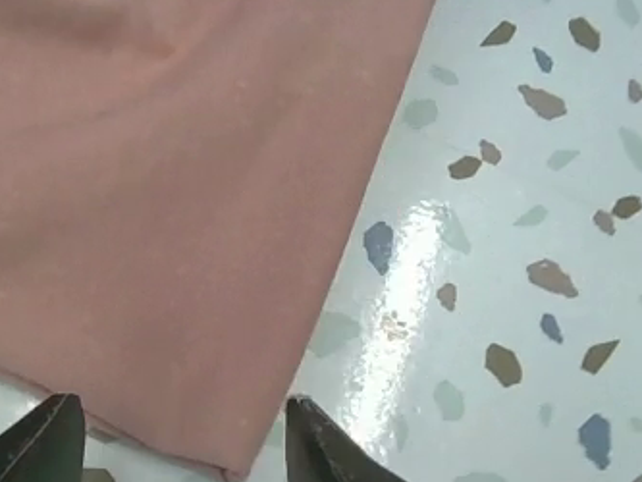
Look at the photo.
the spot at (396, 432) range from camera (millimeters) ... 256
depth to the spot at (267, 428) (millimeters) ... 243
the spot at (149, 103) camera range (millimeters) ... 269
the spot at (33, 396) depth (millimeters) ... 229
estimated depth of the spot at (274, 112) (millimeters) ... 279
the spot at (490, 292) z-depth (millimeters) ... 281
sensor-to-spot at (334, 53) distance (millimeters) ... 292
